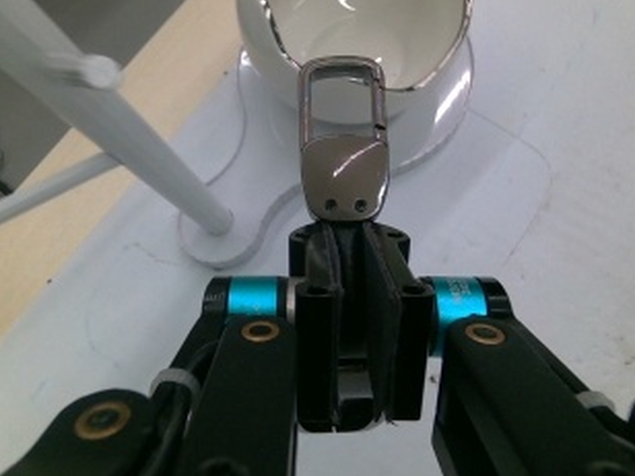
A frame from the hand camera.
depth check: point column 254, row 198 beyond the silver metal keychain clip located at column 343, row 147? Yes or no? yes
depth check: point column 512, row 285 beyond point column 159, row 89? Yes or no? no
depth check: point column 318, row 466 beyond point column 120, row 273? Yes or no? no
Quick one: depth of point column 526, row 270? 284 mm
